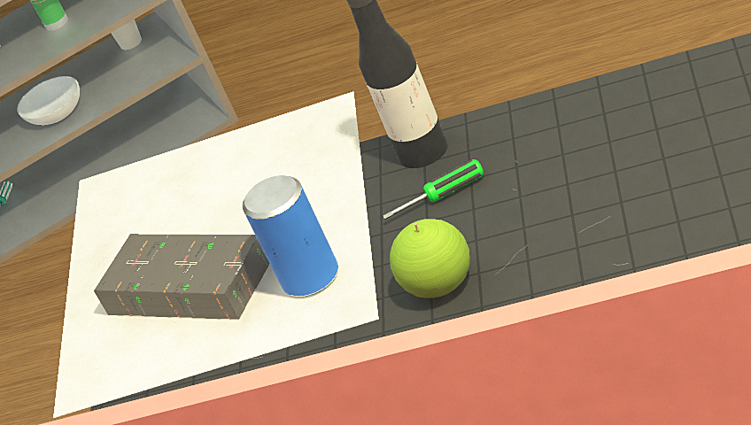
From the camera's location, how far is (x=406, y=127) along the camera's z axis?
188.6 cm

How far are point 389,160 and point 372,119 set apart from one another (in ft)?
4.723

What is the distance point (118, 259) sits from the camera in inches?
75.19

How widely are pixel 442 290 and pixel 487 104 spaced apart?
1614mm

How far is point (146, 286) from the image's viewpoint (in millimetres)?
1855

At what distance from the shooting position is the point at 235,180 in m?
2.023

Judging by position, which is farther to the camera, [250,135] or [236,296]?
[250,135]

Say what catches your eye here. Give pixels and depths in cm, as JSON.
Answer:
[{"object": "can", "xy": [290, 235], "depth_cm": 176.0}]

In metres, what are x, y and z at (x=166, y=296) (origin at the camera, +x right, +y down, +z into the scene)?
(-0.227, 0.091, 1.840)

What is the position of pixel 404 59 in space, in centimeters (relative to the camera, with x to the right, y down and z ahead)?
(3.1, -16.5, 184.2)

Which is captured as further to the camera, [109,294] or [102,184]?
[102,184]

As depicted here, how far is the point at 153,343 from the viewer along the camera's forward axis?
6.040 feet

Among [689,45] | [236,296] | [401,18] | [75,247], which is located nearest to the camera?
[236,296]

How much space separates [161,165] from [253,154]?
12.8 centimetres

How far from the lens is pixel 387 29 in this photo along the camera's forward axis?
1.831 meters

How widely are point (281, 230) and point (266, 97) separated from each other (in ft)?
6.046

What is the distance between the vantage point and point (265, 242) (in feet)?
5.810

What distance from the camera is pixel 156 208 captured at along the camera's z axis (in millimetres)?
2033
